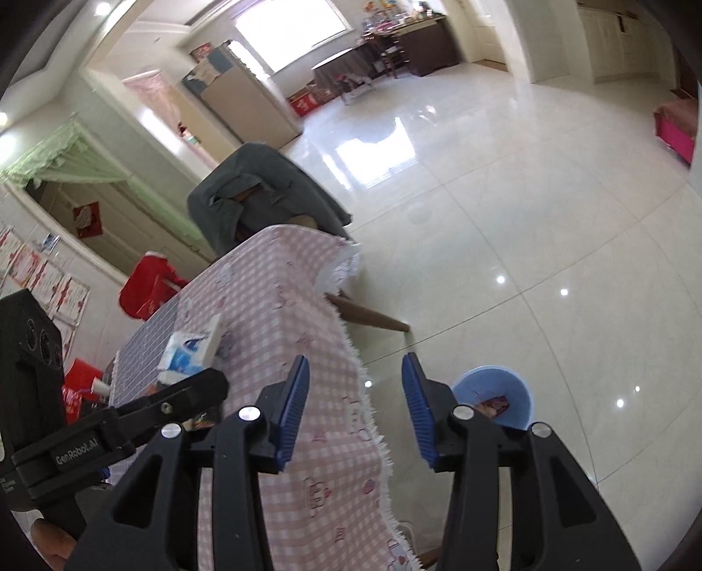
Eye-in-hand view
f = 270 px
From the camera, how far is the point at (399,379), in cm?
It's about 100.1 centimetres away.

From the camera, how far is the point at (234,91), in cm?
It's about 245.1 centimetres away.

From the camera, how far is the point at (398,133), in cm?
It's about 194.5 centimetres away.

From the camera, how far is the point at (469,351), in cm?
It's about 91.3 centimetres away.

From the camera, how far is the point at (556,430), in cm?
It's about 61.1 centimetres away.

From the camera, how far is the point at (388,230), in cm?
It's about 143.0 centimetres away.

